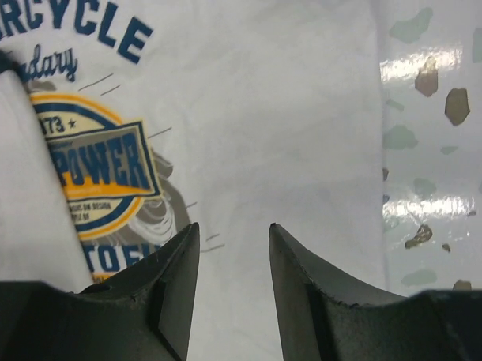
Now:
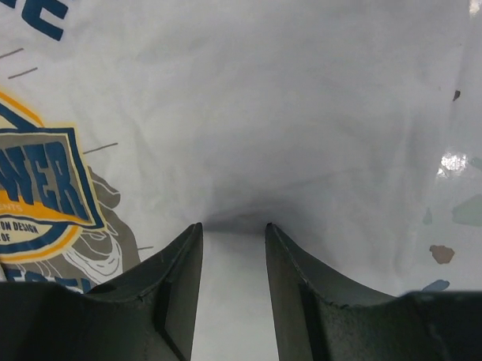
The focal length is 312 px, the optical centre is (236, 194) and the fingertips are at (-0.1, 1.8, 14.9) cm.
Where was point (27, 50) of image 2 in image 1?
[115, 74]
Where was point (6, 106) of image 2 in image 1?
[98, 113]
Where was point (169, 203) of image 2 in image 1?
[207, 167]
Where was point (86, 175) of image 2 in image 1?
[149, 154]
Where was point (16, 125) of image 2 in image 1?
[103, 125]
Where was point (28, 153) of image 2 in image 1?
[110, 145]
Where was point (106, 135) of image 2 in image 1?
[163, 122]
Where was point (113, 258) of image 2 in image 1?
[167, 219]
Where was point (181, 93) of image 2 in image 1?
[213, 87]
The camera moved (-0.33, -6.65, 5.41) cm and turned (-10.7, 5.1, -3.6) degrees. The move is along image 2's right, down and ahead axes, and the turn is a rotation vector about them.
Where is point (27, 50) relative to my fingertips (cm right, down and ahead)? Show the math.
In image 1: (115, 74)
Lens distortion: small
Corrected for the turn = (115, 74) rotated by (10.7, -5.1, 3.6) degrees = (78, -16)
Disparity in y = -16 − 50 = -66 px
Pixels from centre = -16 − 194 = -210 px
Depth = (focal length × move down − pixels from centre × move ahead) ÷ disparity = (312 × (-6.65) − (-210) × 5.41) ÷ (-66) = (-2074.8 − (-1136.1)) ÷ (-66) = -938.7 ÷ (-66) = 14.2 cm
Right of the camera ≈ -9.7 cm
Down from the camera ≈ -6.6 cm
From the fingertips = (right, down, depth) − fingertips = (-9.7, -6.6, 14.2) − (-0.1, 1.8, 14.9) = (-9.6, -8.4, -0.7) cm
Between the fingers? no
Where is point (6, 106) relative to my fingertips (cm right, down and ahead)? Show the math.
In image 1: (98, 113)
Lens distortion: small
Corrected for the turn = (98, 113) rotated by (10.7, -5.1, 3.6) degrees = (59, 30)
Disparity in y = 30 − 106 = -76 px
Pixels from centre = 30 − 194 = -164 px
Depth = (focal length × move down − pixels from centre × move ahead) ÷ disparity = (312 × (-6.65) − (-164) × 5.41) ÷ (-76) = (-2074.8 − (-887.24)) ÷ (-76) = -1187.56 ÷ (-76) = 15.6 cm
Right of the camera ≈ -11.7 cm
Down from the camera ≈ -4.5 cm
From the fingertips = (right, down, depth) − fingertips = (-11.7, -4.5, 15.6) − (-0.1, 1.8, 14.9) = (-11.6, -6.3, 0.7) cm
Between the fingers? no
